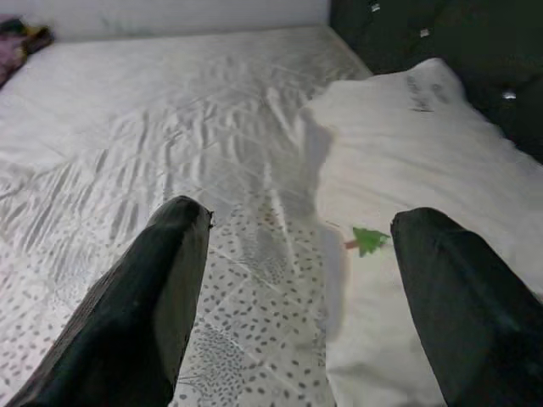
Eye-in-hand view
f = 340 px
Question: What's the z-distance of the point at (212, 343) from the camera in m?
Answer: roughly 0.462 m

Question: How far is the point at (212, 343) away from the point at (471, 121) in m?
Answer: roughly 0.500 m

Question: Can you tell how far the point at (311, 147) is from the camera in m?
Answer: roughly 0.644 m

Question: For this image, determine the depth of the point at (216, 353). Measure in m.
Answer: roughly 0.453 m

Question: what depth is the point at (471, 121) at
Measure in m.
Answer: roughly 0.533 m

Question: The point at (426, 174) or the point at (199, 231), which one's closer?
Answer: the point at (199, 231)

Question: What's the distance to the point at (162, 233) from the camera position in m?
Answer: roughly 0.076 m

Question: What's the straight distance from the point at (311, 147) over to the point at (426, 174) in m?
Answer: roughly 0.242 m

